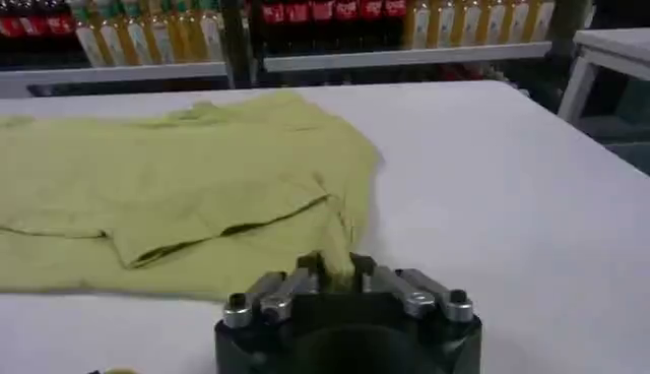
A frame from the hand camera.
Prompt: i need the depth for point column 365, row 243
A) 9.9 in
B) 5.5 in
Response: A)

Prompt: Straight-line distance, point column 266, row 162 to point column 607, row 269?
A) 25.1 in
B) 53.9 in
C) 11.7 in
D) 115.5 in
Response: C)

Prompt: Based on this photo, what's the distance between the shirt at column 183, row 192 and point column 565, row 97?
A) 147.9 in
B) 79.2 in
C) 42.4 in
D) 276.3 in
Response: C)

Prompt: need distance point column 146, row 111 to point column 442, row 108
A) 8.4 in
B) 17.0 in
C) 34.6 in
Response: B)

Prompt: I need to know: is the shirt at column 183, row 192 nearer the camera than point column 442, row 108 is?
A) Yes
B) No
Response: A)

